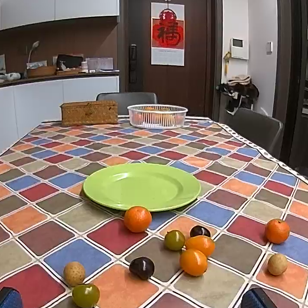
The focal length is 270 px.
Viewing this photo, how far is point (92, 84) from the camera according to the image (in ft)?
7.094

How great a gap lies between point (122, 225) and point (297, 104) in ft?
6.974

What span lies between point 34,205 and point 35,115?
1.913m

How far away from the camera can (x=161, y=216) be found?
0.431m

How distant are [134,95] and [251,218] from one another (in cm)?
130.0

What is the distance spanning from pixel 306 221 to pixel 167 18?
2.586m

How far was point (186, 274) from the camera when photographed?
0.971 feet

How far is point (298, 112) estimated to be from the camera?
2033 mm

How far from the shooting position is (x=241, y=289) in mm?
273

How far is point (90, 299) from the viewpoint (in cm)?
23.2

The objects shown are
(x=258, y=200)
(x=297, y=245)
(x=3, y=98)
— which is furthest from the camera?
(x=3, y=98)

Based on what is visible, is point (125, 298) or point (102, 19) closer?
point (125, 298)

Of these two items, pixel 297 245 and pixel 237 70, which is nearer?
pixel 297 245

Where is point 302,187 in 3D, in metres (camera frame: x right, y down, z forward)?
(0.373, 0.065, 0.591)

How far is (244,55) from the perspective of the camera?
250.2 cm

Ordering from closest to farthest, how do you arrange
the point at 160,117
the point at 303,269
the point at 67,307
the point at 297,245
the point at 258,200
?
the point at 67,307
the point at 303,269
the point at 297,245
the point at 258,200
the point at 160,117

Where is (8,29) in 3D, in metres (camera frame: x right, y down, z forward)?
(-1.193, -1.158, 1.884)

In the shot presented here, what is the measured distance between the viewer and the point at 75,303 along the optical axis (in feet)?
0.760

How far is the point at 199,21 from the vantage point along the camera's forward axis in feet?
8.388

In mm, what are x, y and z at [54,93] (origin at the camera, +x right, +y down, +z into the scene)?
(-821, -544, 2120)

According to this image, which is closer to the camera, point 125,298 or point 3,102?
point 125,298

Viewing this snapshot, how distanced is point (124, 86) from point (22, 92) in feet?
3.004

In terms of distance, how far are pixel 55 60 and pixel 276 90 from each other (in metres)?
1.949
